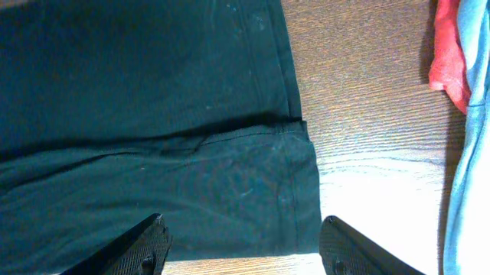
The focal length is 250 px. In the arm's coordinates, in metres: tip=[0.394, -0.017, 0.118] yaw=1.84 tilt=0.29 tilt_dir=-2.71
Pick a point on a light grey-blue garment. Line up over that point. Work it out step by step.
Light grey-blue garment: pixel (471, 168)
Where the gripper would land: (250, 156)
Offset right in the image ≈ 0.177 m
Offset up in the image ≈ -0.003 m
Image right, in the arm's axes = (cos(yaw), sin(yaw)) = (cos(1.84), sin(1.84)) = (-0.266, 0.964)
Image up, in the arm's axes = (-sin(yaw), cos(yaw)) = (-0.964, -0.266)
Move = offset right × image right + offset up × image up = 0.177 × (-0.266, 0.964) + (-0.003) × (-0.964, -0.266) = (-0.044, 0.171) m
Goal = tip + move = (0.394, -0.017) + (-0.044, 0.171) = (0.350, 0.154) m
Length of the move = √((-0.044)² + 0.171²) = 0.177 m
Lined up to begin with (within 0.02 m)? 0.177 ≥ 0.02, so no
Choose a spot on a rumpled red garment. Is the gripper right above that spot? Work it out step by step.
Rumpled red garment: pixel (449, 46)
Where the gripper would land: (250, 156)
Offset right in the image ≈ 0.148 m
Offset up in the image ≈ 0.091 m
Image right, in the arm's axes = (cos(yaw), sin(yaw)) = (cos(1.84), sin(1.84)) = (-0.266, 0.964)
Image up, in the arm's axes = (-sin(yaw), cos(yaw)) = (-0.964, -0.266)
Move = offset right × image right + offset up × image up = 0.148 × (-0.266, 0.964) + 0.091 × (-0.964, -0.266) = (-0.127, 0.118) m
Goal = tip + move = (0.394, -0.017) + (-0.127, 0.118) = (0.267, 0.101) m
Length of the move = √((-0.127)² + 0.118²) = 0.173 m
Lined up (within 0.02 m)? 0.173 ≥ 0.02, so no
